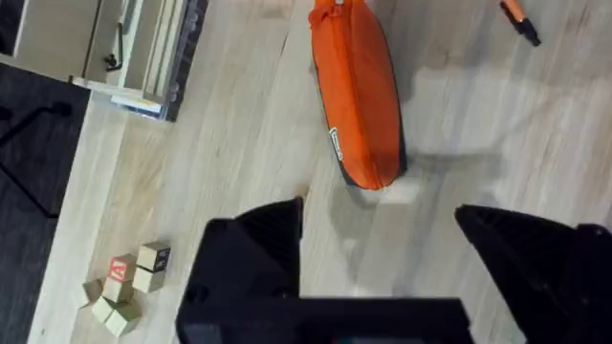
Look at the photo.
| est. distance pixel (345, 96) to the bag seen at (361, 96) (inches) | 0.7 |
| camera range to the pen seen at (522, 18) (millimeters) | 384 |
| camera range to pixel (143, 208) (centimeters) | 53.7 |
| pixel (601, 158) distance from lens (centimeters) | 36.4 |
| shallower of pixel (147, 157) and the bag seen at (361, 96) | bag seen at (361, 96) |
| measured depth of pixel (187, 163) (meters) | 0.516 |
